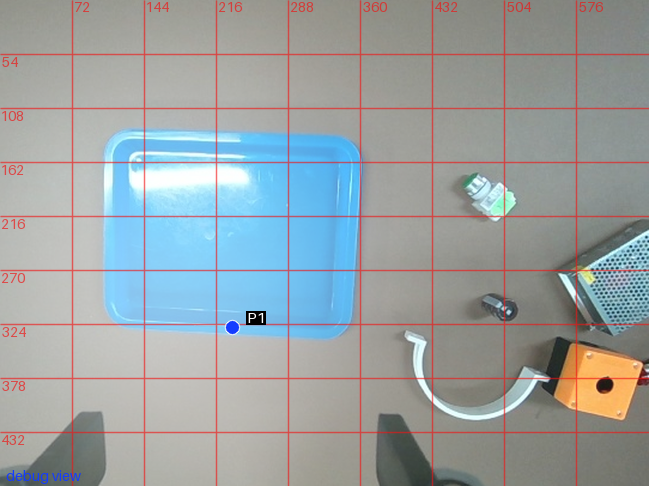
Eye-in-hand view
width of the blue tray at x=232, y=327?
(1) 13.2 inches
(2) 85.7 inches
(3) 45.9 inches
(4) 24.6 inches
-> 1
